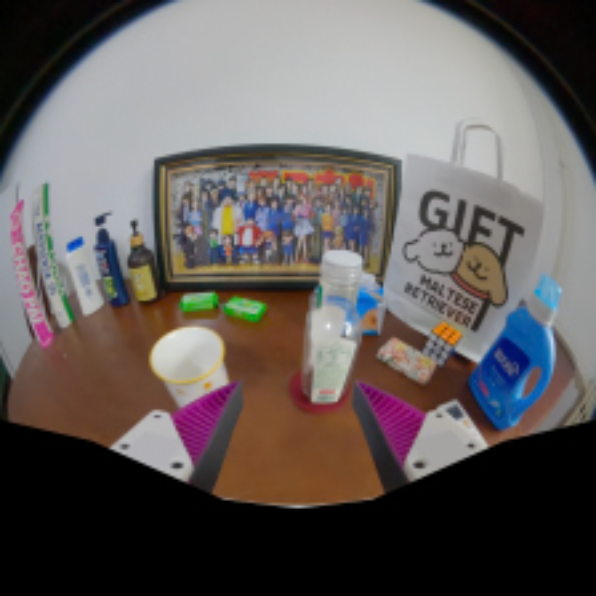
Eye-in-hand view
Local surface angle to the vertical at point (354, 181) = 11 degrees
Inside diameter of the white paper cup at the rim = 8.9 cm
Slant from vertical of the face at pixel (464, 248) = 3 degrees
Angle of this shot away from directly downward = 58 degrees
